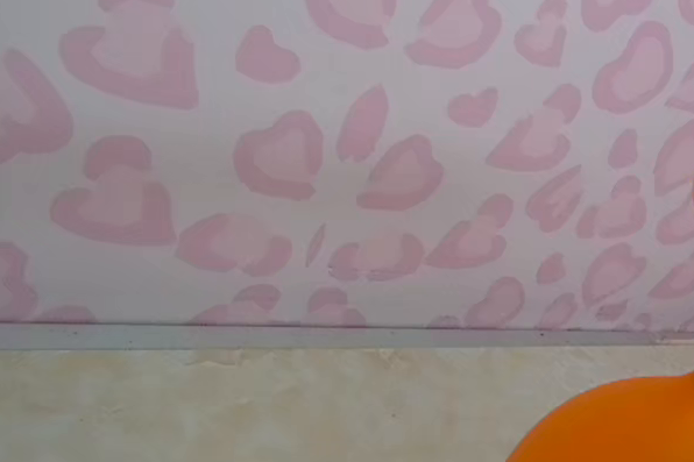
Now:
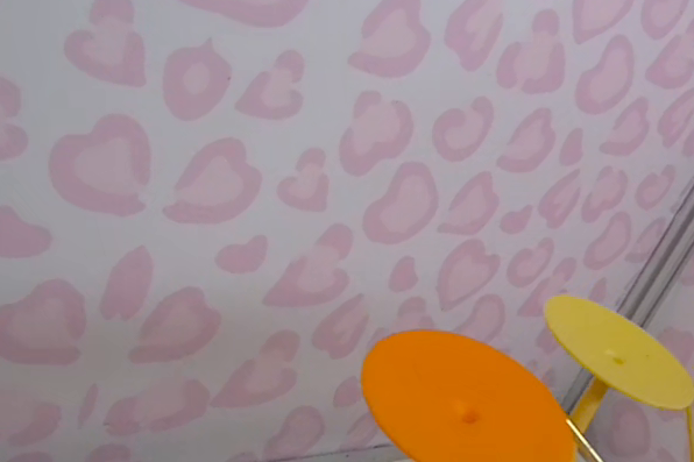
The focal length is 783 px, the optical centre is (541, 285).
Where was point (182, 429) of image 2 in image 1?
[396, 283]
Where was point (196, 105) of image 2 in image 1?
out of view
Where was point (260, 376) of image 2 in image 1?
[473, 239]
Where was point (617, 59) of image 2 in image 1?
out of view
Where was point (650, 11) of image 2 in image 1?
out of view
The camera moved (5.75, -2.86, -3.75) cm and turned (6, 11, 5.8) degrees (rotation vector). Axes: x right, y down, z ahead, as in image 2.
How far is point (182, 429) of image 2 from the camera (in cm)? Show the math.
Same point in image 1: (396, 283)
Lens distortion: small, but non-square pixels can throw off triangulation
Estimated depth ≈ 62.3 cm
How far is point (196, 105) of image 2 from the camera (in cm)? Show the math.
Same point in image 1: out of view, so can't triangulate
Estimated depth ≈ 48.7 cm
